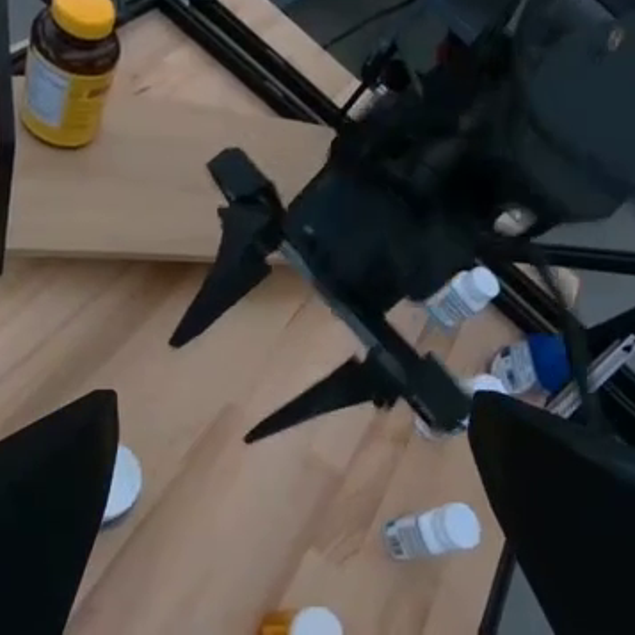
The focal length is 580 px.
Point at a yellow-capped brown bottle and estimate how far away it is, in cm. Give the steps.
Location: (73, 45)
Endpoints: (28, 64), (113, 74)
Size in pixels = sqrt((113 - 28)**2 + (74 - 64)**2) = 86 px
Real size ~ 6.9 cm
Depth = focal length * real size / size in pixels = 580 * 6.9 / 86 = 46.5 cm
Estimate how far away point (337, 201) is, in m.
0.272
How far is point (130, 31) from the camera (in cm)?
71.7
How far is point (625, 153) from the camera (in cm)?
21.0
